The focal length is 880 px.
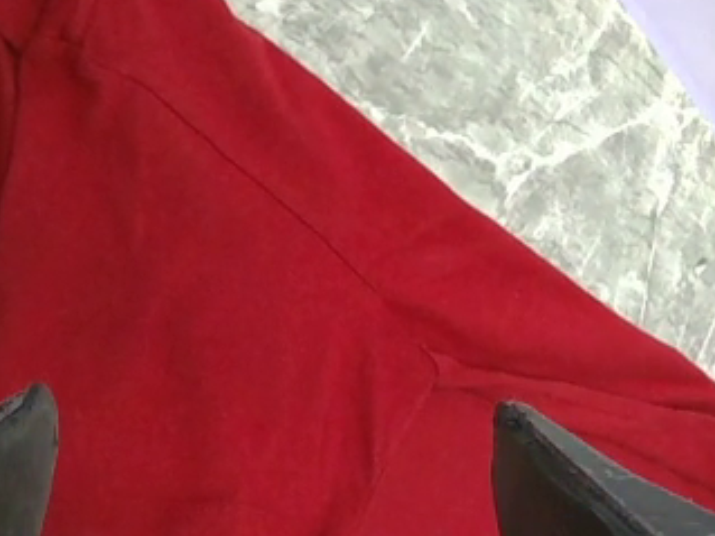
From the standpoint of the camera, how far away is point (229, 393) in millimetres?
343

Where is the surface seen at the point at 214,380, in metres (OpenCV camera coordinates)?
(-0.056, 0.044, 0.339)

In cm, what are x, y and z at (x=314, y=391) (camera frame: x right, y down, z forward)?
(-1.8, 5.2, 37.1)

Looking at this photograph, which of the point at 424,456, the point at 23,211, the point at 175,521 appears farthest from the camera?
the point at 424,456

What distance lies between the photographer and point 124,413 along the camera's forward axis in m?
0.314

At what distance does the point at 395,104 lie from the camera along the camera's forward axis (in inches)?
16.53

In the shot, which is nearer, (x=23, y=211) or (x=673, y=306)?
(x=23, y=211)

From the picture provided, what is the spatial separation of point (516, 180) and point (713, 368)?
0.755 ft

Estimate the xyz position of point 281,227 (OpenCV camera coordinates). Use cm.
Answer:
(-3.2, -1.6, 36.3)

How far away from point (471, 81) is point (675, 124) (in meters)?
0.193

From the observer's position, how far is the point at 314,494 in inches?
14.52

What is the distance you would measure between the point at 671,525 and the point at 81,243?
25.1cm

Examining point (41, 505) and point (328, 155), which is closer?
point (41, 505)

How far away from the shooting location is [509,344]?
0.448 meters

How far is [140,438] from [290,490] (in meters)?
0.073

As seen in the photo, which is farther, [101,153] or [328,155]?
[328,155]

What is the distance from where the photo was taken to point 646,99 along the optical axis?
560 millimetres

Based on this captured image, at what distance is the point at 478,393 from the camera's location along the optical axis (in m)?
0.436

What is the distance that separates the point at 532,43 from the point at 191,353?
0.886 ft

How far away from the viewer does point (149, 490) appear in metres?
0.317

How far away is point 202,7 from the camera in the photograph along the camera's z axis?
335 mm

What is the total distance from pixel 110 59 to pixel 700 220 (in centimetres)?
42.9

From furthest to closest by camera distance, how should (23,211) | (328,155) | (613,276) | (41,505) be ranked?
(613,276)
(328,155)
(23,211)
(41,505)
